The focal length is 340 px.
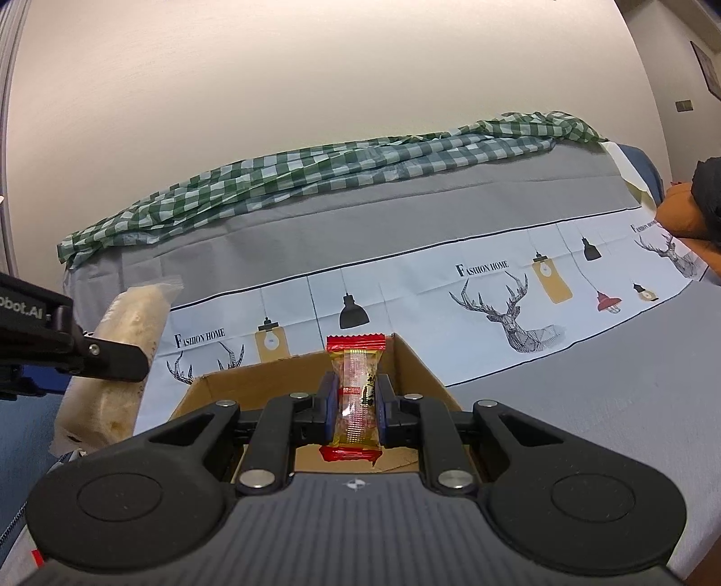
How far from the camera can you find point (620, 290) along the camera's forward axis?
24.12 inches

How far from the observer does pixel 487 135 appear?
2.530ft

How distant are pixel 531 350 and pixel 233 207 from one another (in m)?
0.666

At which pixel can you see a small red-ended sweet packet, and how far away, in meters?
(355, 392), 0.132 meters

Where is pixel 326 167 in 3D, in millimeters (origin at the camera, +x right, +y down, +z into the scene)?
(-65, -295, 695)

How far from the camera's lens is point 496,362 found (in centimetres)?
56.0

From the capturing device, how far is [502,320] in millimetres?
628

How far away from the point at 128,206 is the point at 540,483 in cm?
103.9

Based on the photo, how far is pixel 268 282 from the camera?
2.191 ft

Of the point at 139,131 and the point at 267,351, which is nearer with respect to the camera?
the point at 267,351

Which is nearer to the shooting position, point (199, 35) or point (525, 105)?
point (199, 35)

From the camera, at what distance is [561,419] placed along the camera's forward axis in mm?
361

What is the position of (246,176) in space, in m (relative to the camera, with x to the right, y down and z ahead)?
(-0.250, -0.283, 0.699)

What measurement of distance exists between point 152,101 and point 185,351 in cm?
73.7

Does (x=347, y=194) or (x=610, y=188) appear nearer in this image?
(x=347, y=194)

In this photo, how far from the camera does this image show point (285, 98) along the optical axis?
2.613 ft

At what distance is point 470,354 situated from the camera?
0.591 meters

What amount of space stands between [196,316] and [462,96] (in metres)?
0.965
